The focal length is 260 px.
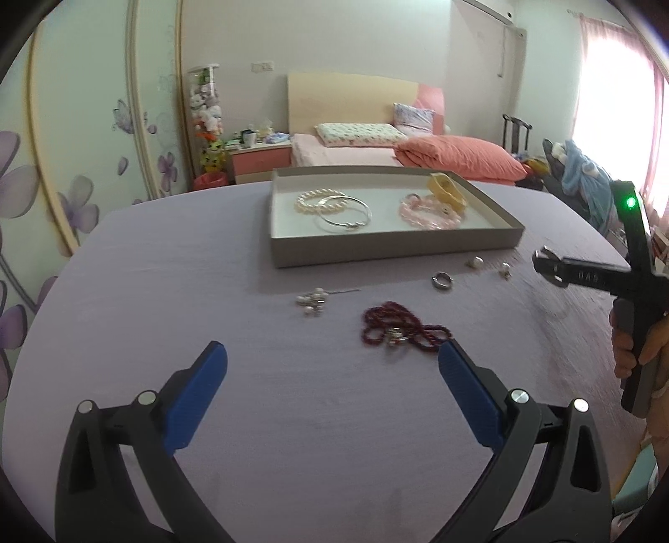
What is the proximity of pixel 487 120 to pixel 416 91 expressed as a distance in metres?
1.07

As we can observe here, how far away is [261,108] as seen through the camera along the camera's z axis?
5.721 ft

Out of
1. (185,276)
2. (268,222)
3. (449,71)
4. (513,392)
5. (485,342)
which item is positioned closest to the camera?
(513,392)

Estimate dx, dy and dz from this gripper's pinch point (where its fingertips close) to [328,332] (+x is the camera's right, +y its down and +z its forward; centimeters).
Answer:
(-0.4, 1.1, 6.4)

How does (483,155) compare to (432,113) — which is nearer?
(483,155)

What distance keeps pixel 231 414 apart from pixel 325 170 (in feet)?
1.19

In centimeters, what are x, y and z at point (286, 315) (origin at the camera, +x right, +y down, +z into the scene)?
(-3.9, 3.5, 20.5)

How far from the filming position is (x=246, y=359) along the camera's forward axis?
172mm

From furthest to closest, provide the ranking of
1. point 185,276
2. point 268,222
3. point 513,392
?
1. point 268,222
2. point 185,276
3. point 513,392

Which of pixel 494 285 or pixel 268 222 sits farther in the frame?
pixel 268 222

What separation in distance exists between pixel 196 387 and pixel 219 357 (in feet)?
0.07

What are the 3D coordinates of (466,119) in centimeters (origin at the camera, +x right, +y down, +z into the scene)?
(144.6, -167.4, 215.2)

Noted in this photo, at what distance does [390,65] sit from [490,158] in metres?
1.38

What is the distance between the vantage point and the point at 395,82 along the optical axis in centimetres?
176.6

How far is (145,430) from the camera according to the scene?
4.7cm

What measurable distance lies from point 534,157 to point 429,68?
132.3cm

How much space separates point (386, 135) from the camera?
169.8cm

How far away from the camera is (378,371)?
6.69 inches

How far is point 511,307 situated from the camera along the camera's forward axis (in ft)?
0.71

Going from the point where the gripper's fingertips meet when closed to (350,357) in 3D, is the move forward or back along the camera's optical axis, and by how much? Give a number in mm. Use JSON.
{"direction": "forward", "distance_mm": 48}

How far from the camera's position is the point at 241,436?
0.13 meters

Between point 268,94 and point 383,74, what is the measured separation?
40.11 inches

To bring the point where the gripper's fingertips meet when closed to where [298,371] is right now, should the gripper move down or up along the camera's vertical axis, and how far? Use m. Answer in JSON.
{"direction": "down", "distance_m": 0.034}

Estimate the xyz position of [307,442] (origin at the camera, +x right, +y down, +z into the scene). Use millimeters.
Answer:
(-16, 103, 130)

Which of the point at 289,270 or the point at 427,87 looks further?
the point at 427,87

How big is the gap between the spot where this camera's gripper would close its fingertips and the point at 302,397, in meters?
0.06

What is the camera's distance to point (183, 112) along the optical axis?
4.955ft
